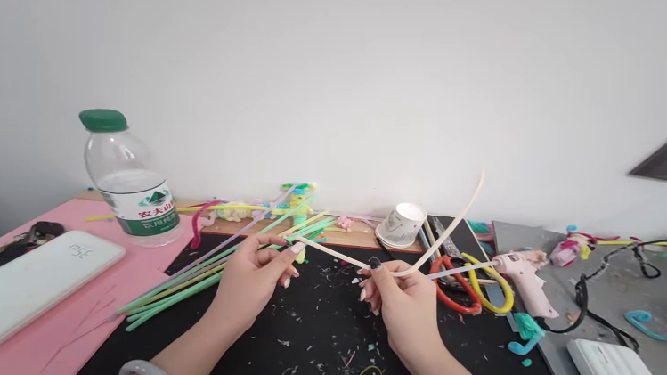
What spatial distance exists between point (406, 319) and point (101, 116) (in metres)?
0.374

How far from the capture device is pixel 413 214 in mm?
418

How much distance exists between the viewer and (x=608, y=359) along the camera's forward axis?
0.275 m

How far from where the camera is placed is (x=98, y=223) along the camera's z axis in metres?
0.412

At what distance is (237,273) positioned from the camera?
283 mm

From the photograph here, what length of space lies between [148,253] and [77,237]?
76 mm

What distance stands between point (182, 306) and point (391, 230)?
0.979 feet

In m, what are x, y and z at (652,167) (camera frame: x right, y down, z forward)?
(0.488, -0.041, 0.398)

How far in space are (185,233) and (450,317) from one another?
15.65 inches

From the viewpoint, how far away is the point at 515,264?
378mm

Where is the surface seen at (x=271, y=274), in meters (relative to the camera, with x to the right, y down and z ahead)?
(-0.063, 0.120, 0.291)

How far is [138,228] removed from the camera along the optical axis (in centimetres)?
35.5

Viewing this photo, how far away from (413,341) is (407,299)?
45 mm

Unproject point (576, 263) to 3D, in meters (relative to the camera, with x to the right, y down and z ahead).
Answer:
(0.407, 0.169, 0.436)

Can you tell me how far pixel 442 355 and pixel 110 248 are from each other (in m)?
0.392

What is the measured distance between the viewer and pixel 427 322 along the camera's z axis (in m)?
0.253

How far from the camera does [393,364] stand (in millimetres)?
279

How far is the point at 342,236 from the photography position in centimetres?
45.6
